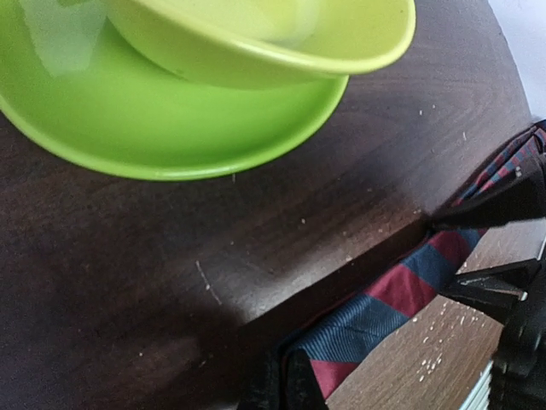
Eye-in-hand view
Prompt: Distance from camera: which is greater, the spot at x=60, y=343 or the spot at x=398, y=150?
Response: The spot at x=398, y=150.

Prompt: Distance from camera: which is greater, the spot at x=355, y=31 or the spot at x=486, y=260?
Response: The spot at x=486, y=260.

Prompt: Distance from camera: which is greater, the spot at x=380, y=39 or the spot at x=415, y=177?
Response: The spot at x=415, y=177.

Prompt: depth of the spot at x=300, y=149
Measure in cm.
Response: About 11.7 cm.

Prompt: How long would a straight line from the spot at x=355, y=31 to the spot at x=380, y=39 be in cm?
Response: About 1.9 cm.

